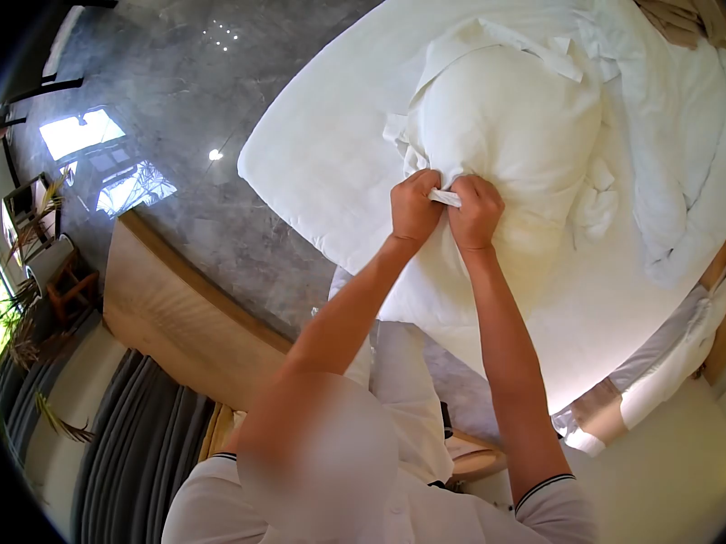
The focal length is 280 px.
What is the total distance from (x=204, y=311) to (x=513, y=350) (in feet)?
4.742

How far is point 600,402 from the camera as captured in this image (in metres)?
1.330

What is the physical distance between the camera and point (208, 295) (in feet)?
4.406

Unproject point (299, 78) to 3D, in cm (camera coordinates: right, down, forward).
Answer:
(-13.5, -37.8, 44.1)

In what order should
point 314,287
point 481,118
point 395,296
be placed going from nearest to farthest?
point 481,118, point 395,296, point 314,287

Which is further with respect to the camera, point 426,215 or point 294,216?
point 294,216

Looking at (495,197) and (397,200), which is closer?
(495,197)

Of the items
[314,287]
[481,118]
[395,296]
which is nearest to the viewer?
[481,118]

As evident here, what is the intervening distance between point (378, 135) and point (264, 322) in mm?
1388

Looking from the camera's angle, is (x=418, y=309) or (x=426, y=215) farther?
(x=418, y=309)

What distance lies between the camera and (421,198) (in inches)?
15.07

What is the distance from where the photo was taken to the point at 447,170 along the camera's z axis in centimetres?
38.2

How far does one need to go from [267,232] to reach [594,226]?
1245 mm

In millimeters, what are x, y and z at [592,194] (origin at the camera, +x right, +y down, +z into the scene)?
(525, -181, 458)

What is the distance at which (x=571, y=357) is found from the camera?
0.831m

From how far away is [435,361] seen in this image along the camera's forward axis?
1.748m

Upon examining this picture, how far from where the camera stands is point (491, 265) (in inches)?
15.46

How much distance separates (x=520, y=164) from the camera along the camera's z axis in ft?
1.177

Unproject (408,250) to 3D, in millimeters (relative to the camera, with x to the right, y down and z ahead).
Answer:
(71, -34, 426)

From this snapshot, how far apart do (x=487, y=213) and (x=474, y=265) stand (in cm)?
8.8

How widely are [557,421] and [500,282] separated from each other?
2078 millimetres

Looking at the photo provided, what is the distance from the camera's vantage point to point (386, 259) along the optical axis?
1.318 ft

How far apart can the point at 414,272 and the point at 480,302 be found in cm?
14.4
